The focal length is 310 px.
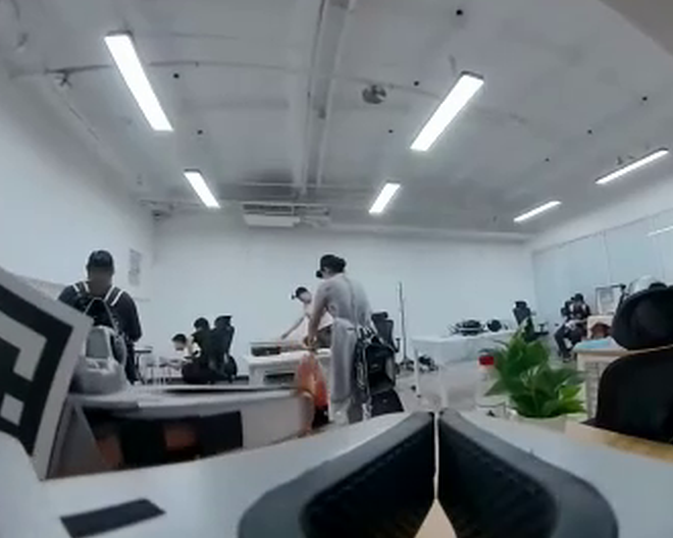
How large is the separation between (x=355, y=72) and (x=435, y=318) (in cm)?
444.8

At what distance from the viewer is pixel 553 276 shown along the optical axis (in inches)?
209.39

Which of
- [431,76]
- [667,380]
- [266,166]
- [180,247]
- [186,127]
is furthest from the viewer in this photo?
[180,247]

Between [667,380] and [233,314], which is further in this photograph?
[233,314]

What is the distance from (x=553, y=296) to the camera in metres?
5.307

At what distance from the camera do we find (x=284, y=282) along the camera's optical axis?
5.805m

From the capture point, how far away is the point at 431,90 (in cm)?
327.9

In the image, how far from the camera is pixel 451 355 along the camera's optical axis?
317.4cm

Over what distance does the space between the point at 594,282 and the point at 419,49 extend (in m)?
5.038

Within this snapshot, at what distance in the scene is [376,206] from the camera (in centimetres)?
489.8

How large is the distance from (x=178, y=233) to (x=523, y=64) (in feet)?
19.975

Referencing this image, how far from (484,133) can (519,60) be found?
1.506m

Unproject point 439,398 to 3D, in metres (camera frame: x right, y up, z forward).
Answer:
(1.207, -1.638, 3.536)

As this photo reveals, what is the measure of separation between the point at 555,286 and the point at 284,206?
220.79 inches

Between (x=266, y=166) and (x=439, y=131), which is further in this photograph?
(x=266, y=166)

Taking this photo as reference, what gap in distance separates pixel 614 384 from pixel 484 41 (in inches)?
130.69

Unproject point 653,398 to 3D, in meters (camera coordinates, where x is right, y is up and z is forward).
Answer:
(0.763, -0.348, 0.473)

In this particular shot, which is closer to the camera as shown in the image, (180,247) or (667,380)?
(667,380)

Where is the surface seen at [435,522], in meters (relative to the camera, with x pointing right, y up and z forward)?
(0.130, -0.414, 0.402)

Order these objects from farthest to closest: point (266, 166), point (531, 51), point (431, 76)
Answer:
point (266, 166)
point (431, 76)
point (531, 51)

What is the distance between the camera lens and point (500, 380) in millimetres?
537

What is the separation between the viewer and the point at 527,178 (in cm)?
517.0

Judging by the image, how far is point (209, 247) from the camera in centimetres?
582.8
